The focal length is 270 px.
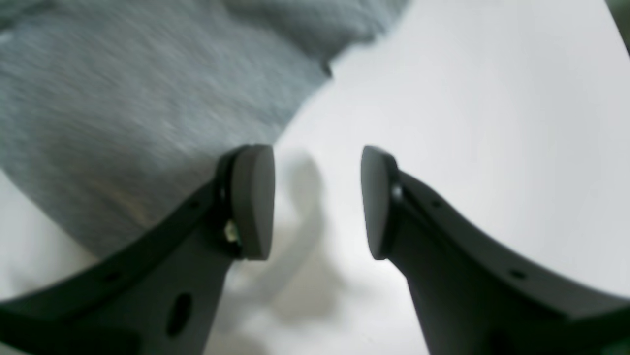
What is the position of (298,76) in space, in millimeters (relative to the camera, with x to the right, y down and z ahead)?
(-11, -68, 179)

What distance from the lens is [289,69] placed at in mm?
179

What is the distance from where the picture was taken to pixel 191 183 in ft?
0.521

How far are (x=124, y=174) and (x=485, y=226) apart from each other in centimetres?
22.5

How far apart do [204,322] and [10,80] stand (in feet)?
0.648

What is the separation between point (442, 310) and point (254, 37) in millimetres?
185

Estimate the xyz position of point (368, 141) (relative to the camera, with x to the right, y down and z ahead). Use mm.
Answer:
(35, -24, 177)

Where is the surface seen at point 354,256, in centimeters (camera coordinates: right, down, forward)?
(2.3, 4.7, 16.2)

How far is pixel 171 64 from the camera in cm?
17.1

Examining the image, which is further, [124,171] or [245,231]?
[124,171]

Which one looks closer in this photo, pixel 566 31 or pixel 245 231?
pixel 245 231

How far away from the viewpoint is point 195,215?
0.255 feet

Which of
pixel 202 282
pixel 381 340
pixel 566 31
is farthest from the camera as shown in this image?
pixel 566 31

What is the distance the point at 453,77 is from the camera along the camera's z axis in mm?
195

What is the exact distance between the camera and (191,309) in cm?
7.3

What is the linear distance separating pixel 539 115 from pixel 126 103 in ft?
0.926

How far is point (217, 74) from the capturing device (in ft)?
0.569

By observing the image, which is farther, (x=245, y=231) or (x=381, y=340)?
(x=381, y=340)

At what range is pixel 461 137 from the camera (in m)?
0.186

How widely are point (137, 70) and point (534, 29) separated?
0.295 meters

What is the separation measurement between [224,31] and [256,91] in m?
0.048

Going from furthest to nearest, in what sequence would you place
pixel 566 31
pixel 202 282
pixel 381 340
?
pixel 566 31 → pixel 381 340 → pixel 202 282

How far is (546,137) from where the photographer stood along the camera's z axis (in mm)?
194
